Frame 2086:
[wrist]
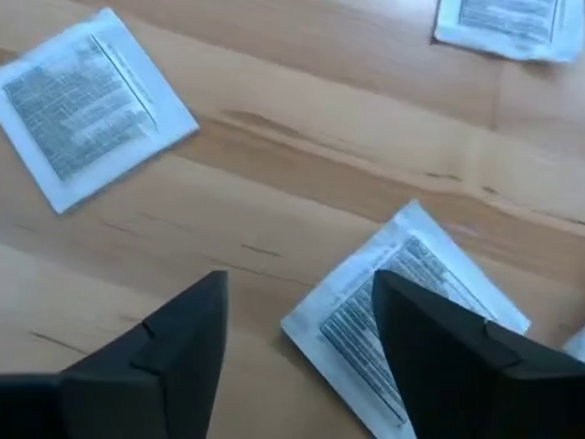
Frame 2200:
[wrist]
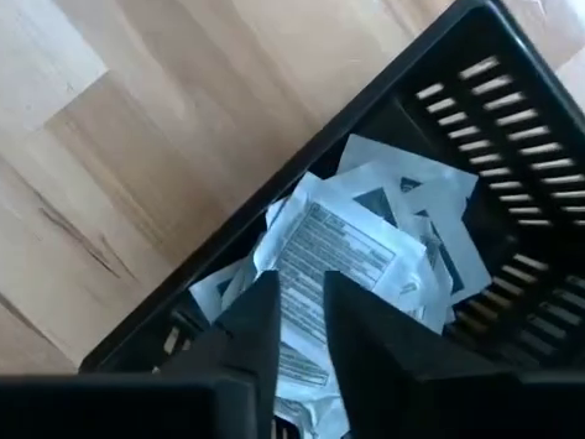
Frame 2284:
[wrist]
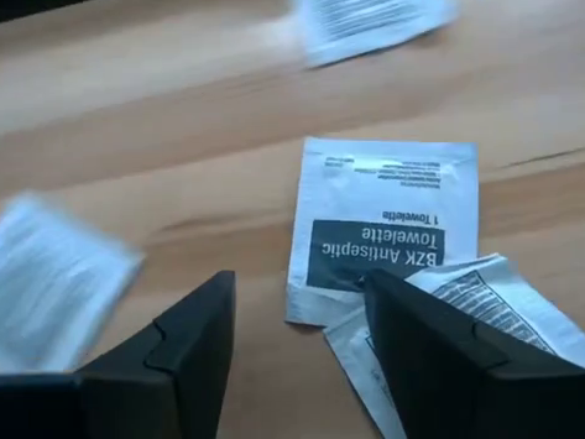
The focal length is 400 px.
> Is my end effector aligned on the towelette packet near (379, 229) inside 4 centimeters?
Yes
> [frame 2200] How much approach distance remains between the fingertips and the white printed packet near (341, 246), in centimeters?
3.0 centimeters along the approach axis.
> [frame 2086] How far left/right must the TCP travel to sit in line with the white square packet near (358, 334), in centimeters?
Maybe 1.5 centimeters right.
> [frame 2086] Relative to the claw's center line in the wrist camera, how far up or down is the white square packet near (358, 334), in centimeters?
Jog 1.4 centimeters down.
